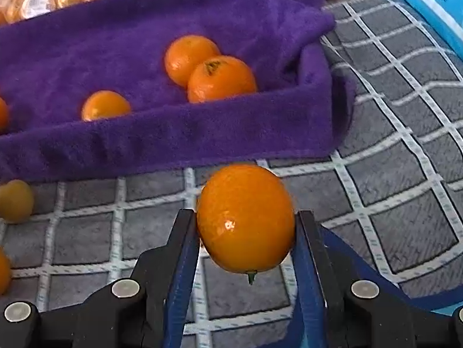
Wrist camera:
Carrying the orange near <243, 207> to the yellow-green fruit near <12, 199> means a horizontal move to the left in the frame.
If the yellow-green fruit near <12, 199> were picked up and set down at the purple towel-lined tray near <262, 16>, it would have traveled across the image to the right.
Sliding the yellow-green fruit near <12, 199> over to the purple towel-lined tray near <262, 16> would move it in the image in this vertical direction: up.
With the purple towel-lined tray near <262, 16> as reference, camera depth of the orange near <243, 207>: closer.
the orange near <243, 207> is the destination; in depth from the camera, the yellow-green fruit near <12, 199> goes closer
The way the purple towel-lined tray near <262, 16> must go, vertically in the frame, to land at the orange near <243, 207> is down.
